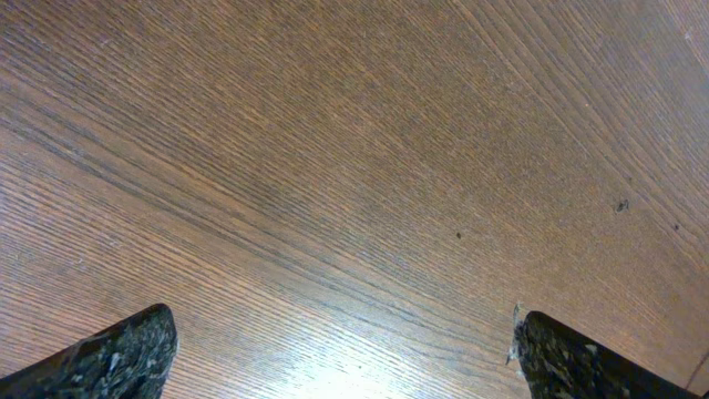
Prompt: Am I right that point (396, 343) is closer to the camera than point (23, 181), or not?
Response: no

Prompt: What is the distance between the camera and point (105, 374) in millimeters? Tell me briefly.
Response: The distance from the camera to point (105, 374) is 68 mm.

Prompt: What's the distance to point (263, 121) from the camera position in millimeters? Tell me briefly.
Response: The camera is separated from point (263, 121) by 169 mm.

Prompt: Can you tell if point (614, 320) is closer to the camera than point (152, 279)?
Response: no

Prompt: Not the pixel distance, the real one: how far is point (614, 320) from point (152, 279) in millimeters? Tell me briefly.
Response: The distance from point (614, 320) to point (152, 279) is 326 mm.

Prompt: Camera distance of point (620, 203) in millimeters? Tell me briefly.
Response: The camera is separated from point (620, 203) by 258 mm.

Prompt: Estimate, in the real 3D scene, the distance from point (263, 121) to point (23, 181). [millimeters] Tell me briefly.
Response: As the crow flies, point (263, 121) to point (23, 181) is 99 mm.

